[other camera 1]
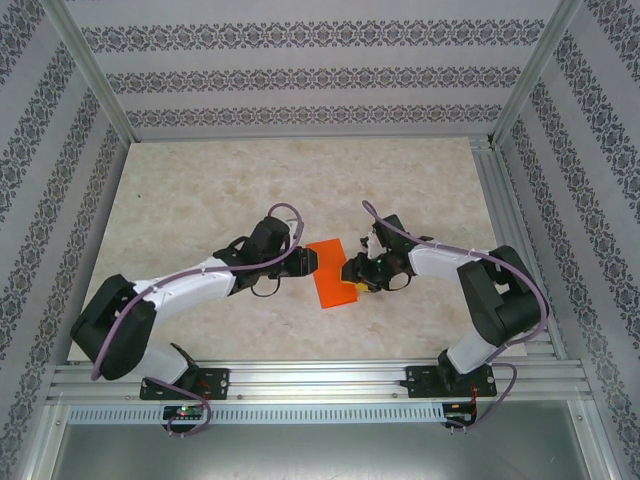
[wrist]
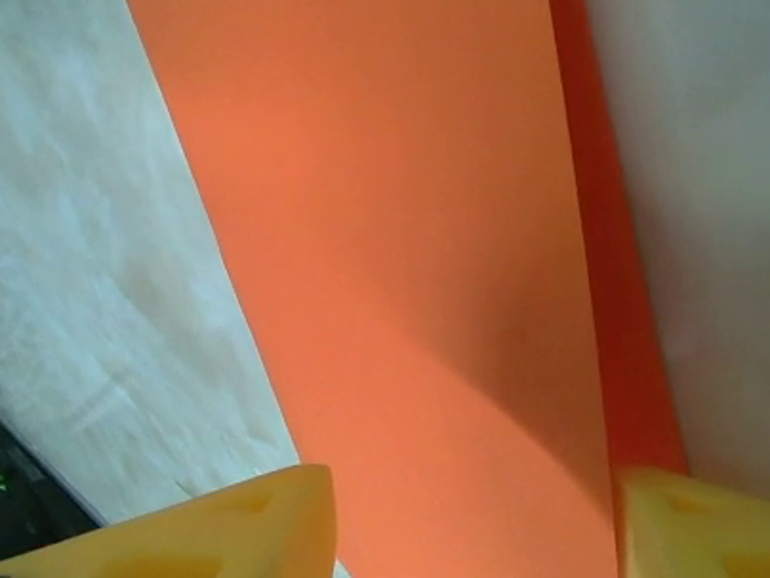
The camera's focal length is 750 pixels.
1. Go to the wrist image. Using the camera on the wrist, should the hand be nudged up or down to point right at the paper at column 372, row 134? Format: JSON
{"answer": "up"}
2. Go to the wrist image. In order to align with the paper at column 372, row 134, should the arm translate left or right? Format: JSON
{"answer": "left"}
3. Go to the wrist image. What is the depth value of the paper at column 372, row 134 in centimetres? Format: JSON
{"answer_cm": 10.4}
